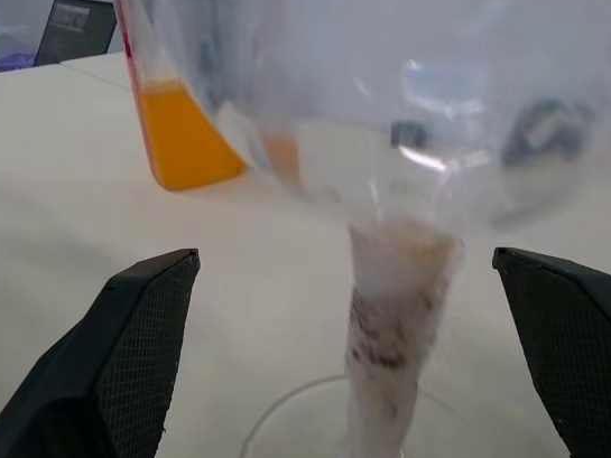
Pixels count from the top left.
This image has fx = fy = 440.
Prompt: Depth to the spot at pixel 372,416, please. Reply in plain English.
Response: Its depth is about 4.1 inches.

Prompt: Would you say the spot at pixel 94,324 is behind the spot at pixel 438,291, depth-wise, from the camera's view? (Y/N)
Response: N.

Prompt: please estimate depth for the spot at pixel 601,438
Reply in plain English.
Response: Roughly 2.6 inches.

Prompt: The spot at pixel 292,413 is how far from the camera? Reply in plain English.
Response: That's 5.3 inches.

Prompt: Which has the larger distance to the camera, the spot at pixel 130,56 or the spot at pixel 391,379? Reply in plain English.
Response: The spot at pixel 130,56.

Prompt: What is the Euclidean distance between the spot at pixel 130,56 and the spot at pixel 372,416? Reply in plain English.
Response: About 8.3 inches.

